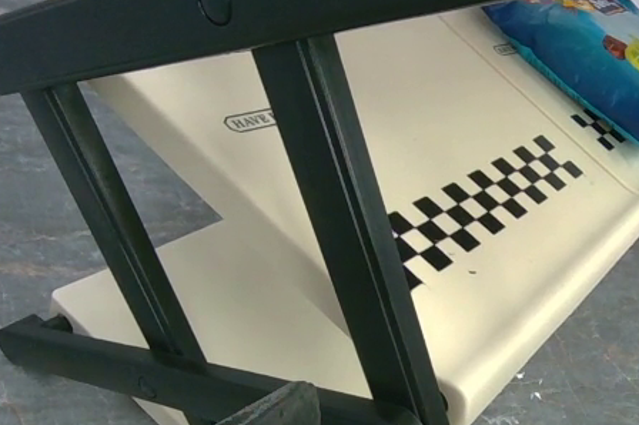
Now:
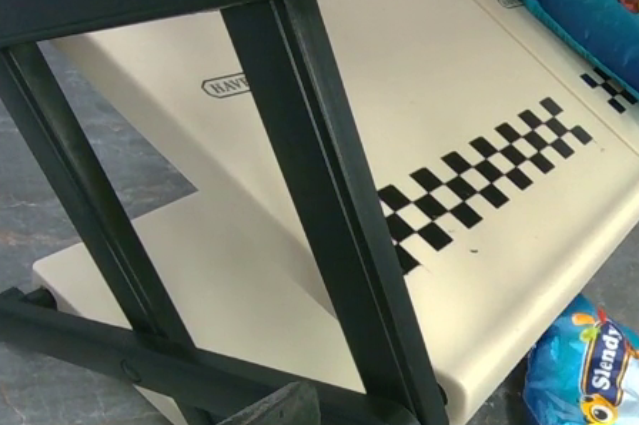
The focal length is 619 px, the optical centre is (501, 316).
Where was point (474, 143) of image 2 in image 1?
[472, 175]
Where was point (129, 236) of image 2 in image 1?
[151, 259]
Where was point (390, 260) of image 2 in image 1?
[397, 271]
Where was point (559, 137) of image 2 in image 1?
[552, 171]
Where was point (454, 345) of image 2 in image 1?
[454, 356]
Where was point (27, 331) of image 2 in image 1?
[46, 354]
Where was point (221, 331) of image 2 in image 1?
[235, 352]
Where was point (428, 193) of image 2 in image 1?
[430, 219]
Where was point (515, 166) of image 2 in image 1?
[510, 196]
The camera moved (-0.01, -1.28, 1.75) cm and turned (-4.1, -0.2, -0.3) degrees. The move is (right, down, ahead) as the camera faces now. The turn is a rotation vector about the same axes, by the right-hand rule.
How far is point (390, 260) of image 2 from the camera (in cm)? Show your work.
Same point in image 1: (397, 271)
Lens distortion: small
Without the rotation = (397, 271) rotated by (4.1, 0.2, 0.3) degrees = (399, 226)
Disparity in y = 226 − 260 = -34 px
Pixels from centre = 226 − 316 = -90 px
Depth = (focal length × move down − pixels from centre × move ahead) ÷ disparity = (619 × (-1.28) − (-90) × 1.75) ÷ (-34) = (-792.32 − (-157.5)) ÷ (-34) = -634.82 ÷ (-34) = 18.7 cm
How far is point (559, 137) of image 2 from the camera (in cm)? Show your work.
Same point in image 1: (552, 171)
Lens distortion: small
Without the rotation = (552, 171) rotated by (4.1, 0.2, 0.3) degrees = (556, 124)
Disparity in y = 124 − 137 = -13 px
Pixels from centre = 124 − 316 = -192 px
Depth = (focal length × move down − pixels from centre × move ahead) ÷ disparity = (619 × (-1.28) − (-192) × 1.75) ÷ (-13) = (-792.32 − (-336)) ÷ (-13) = -456.32 ÷ (-13) = 35.1 cm
